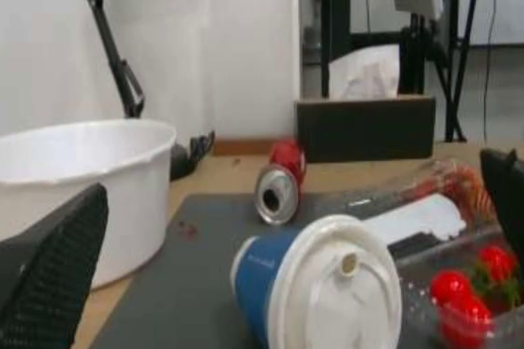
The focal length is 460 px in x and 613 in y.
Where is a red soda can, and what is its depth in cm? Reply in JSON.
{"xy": [280, 181], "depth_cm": 52.5}
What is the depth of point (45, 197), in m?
0.37
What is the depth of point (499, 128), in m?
2.81
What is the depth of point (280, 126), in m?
0.83
